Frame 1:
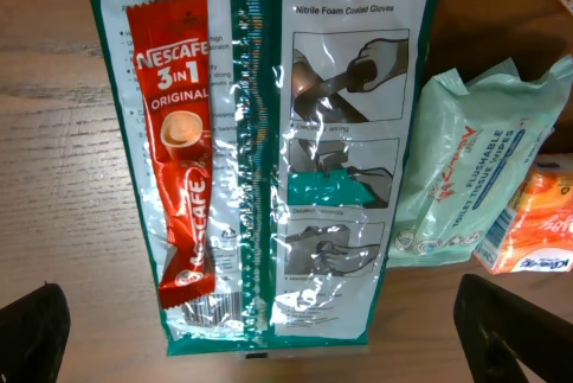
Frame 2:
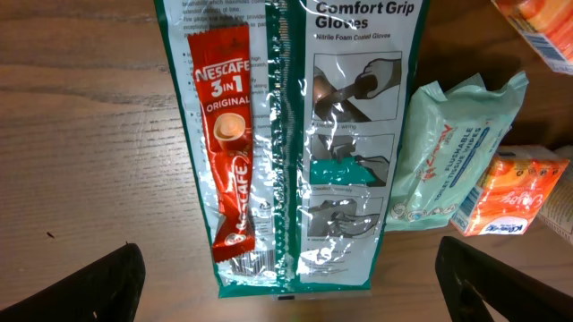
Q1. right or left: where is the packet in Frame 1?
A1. right

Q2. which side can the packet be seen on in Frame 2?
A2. right

